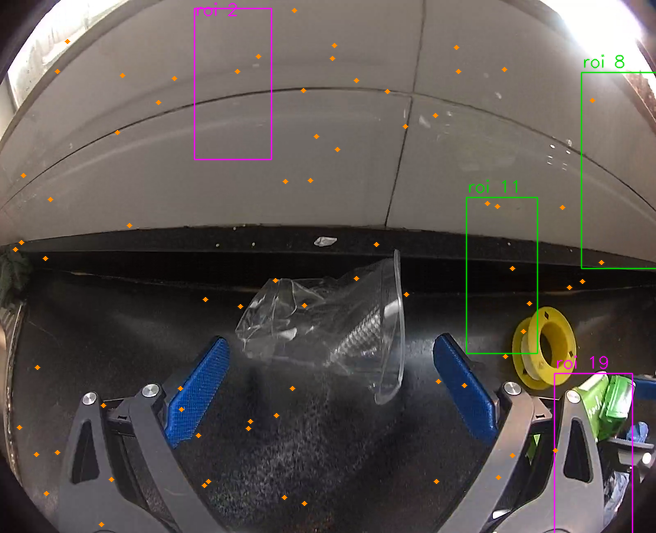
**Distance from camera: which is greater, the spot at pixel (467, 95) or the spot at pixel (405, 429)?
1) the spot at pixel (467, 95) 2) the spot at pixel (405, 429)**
2)

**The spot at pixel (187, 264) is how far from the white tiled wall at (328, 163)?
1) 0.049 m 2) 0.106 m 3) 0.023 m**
2)

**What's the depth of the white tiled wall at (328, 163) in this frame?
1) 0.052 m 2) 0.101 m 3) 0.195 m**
2)

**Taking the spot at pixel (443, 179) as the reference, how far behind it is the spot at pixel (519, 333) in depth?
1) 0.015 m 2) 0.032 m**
2)

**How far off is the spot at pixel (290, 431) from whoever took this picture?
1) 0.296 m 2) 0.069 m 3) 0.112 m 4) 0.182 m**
3)

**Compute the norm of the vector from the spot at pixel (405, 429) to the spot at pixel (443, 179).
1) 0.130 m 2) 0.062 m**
1)

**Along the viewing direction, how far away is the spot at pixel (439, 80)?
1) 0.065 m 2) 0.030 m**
1)

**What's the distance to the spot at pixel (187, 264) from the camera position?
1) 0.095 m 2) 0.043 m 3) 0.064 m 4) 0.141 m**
4)

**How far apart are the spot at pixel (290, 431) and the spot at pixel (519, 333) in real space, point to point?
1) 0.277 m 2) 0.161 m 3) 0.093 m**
2)

